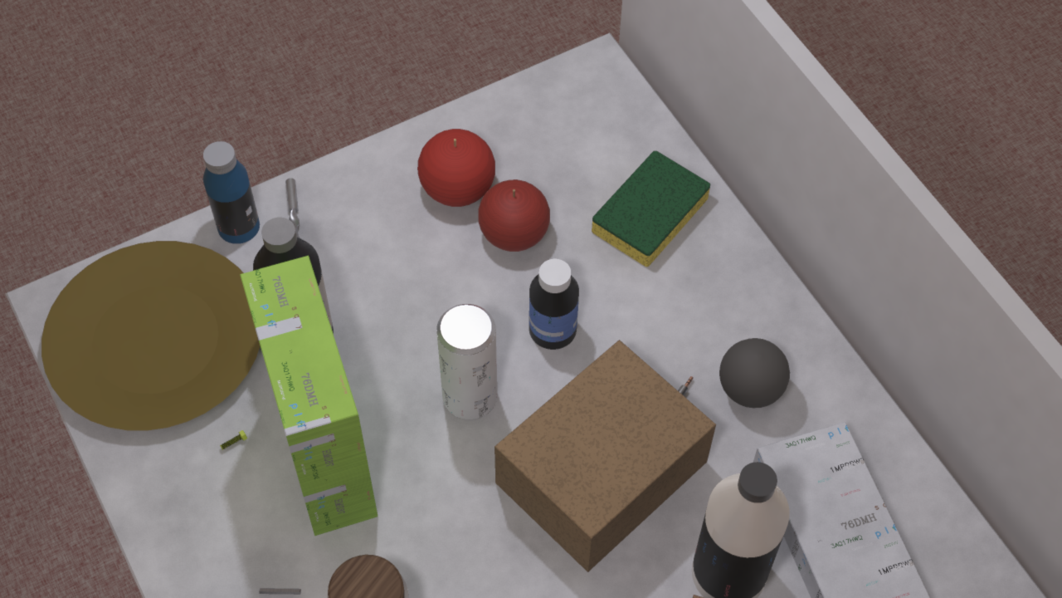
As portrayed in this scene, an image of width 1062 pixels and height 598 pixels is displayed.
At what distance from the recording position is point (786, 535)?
1402 millimetres

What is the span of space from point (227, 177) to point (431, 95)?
1.387 meters

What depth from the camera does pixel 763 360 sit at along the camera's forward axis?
4.695 feet

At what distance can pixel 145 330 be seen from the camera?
1515 millimetres

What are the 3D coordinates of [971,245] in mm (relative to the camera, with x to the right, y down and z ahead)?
(378, -46, 1317)

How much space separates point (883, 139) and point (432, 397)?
1.598 ft

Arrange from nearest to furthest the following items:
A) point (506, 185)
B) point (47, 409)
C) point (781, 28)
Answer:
point (781, 28) < point (506, 185) < point (47, 409)

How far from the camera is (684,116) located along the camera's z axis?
5.562 feet

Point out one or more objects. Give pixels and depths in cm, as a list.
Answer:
- bottle (740, 534): 125.0 cm
- box (311, 394): 125.1 cm

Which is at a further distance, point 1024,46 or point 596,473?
point 1024,46

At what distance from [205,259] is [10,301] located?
19.8 centimetres

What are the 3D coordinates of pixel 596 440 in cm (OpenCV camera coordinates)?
(5.8, 12.7, 137.1)

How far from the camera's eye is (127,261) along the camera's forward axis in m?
1.546

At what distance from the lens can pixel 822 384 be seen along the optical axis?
149.4cm

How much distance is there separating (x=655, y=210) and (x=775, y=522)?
0.425m

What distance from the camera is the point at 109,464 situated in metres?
1.443

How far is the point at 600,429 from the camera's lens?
1377mm

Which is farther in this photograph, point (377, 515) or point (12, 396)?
point (12, 396)
